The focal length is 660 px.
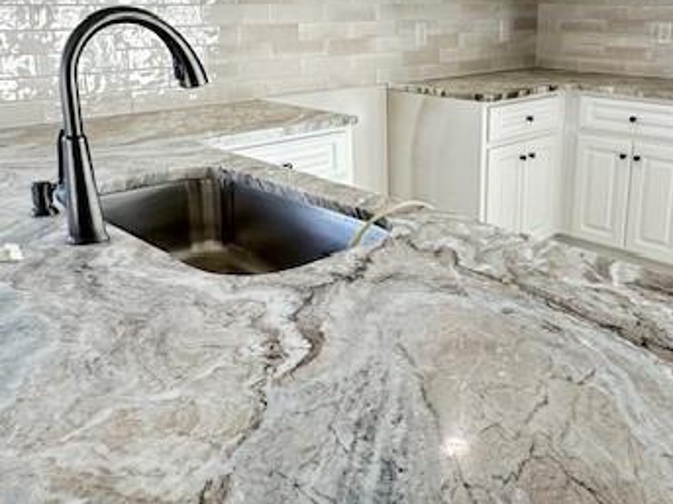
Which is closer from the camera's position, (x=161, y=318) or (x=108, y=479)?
(x=108, y=479)

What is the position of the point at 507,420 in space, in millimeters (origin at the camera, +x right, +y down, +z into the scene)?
(167, 162, 648)

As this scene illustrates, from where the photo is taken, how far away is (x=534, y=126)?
10.5ft

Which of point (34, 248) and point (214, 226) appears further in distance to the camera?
point (214, 226)

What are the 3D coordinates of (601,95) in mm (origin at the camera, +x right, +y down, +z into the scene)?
(1340, -791, 3151)

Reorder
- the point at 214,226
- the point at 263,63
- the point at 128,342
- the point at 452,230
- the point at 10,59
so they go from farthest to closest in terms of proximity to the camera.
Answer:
the point at 263,63
the point at 10,59
the point at 214,226
the point at 452,230
the point at 128,342

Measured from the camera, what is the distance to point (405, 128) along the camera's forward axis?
334 cm

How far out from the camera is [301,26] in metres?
2.96

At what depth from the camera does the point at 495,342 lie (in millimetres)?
790

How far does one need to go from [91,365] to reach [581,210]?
3067 mm

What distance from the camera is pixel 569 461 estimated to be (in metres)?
0.59

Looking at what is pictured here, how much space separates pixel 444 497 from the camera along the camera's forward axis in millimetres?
560

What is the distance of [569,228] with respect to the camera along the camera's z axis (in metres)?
3.49

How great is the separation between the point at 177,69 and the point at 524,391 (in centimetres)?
77

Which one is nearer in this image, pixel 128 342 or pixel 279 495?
pixel 279 495

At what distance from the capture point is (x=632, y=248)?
3256 millimetres

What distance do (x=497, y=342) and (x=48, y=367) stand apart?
0.51 metres

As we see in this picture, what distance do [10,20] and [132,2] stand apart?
0.40 meters

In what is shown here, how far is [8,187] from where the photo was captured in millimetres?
1551

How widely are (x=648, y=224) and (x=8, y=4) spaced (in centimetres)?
285

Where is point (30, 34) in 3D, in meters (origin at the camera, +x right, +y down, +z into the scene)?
(-1.02, -0.74, 2.33)

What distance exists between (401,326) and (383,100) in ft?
8.76

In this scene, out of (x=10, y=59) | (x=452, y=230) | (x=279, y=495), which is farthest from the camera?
(x=10, y=59)
